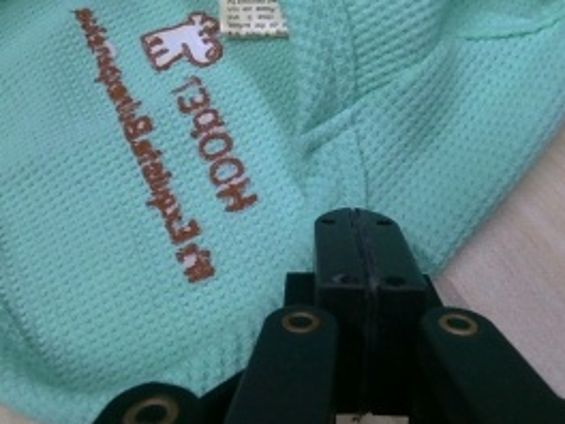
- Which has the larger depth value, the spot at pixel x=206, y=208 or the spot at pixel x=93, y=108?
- the spot at pixel x=93, y=108
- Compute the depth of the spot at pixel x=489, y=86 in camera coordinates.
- about 4.3 in
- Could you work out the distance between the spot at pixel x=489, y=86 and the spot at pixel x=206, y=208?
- about 2.9 in
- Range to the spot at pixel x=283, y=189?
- about 4.1 in
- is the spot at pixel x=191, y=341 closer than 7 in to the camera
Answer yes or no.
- yes
